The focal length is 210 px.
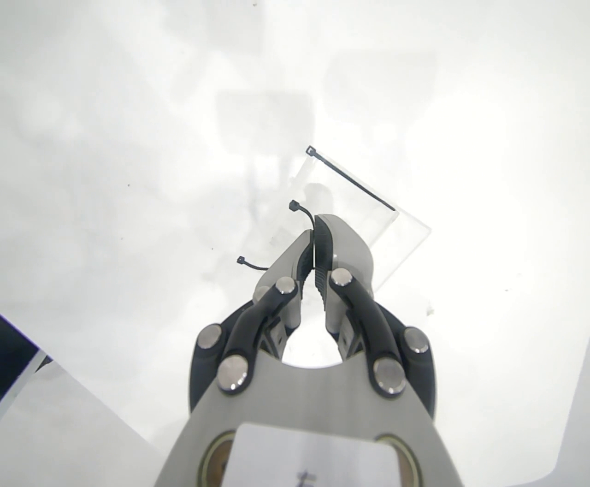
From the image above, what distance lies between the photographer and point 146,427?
270 millimetres

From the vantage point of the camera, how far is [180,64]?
0.134m

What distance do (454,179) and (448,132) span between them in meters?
0.038

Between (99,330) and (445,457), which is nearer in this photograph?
(445,457)

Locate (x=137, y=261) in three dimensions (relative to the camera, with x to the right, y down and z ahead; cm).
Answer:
(-15.7, 3.0, 18.3)

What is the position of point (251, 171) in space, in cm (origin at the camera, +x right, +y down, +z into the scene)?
(-4.8, -4.4, 16.0)

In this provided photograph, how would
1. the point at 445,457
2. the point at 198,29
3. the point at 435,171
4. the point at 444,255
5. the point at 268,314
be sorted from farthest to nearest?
1. the point at 444,255
2. the point at 435,171
3. the point at 198,29
4. the point at 268,314
5. the point at 445,457

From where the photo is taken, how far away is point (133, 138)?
14.8 centimetres

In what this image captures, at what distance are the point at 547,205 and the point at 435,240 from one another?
101mm

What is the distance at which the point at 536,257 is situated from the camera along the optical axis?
7.91 inches

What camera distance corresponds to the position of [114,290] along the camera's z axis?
193mm

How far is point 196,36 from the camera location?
5.10 inches

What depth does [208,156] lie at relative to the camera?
0.508 ft

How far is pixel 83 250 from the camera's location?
178 millimetres

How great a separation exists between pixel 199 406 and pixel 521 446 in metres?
0.539

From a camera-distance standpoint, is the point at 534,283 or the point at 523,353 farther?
the point at 523,353

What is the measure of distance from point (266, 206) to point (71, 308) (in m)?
0.219
